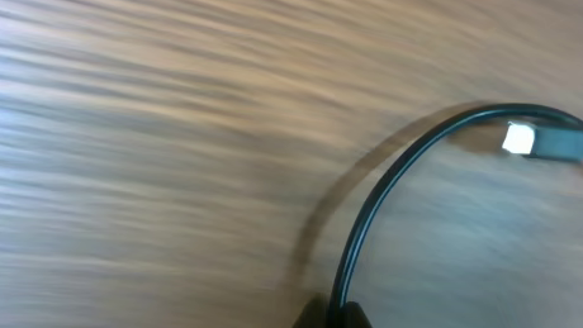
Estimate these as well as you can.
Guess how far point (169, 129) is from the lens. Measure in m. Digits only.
0.093

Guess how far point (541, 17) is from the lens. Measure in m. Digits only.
0.119

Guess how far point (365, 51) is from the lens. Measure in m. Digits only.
0.105

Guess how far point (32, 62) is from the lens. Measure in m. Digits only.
0.088

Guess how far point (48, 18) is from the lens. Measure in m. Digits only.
0.089

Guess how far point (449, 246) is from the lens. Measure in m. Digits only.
0.108

